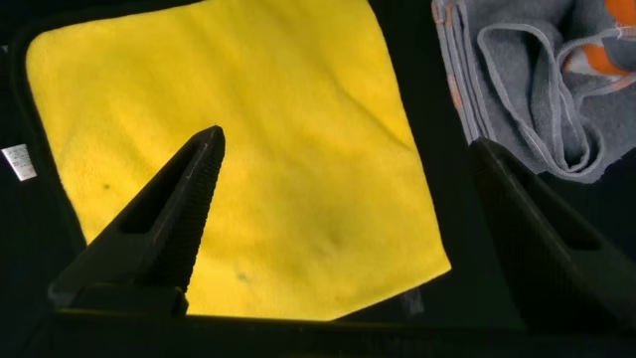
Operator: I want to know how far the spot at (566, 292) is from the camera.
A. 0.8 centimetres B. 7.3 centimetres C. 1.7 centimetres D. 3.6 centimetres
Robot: B
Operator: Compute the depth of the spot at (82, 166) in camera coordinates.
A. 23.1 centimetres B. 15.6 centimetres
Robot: A
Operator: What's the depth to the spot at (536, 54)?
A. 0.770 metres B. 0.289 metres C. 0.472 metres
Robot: B
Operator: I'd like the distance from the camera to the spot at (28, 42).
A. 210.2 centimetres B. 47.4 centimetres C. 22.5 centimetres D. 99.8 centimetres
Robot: C
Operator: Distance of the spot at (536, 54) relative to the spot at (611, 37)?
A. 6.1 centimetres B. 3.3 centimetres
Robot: A
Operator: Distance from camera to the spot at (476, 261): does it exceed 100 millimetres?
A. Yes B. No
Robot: A
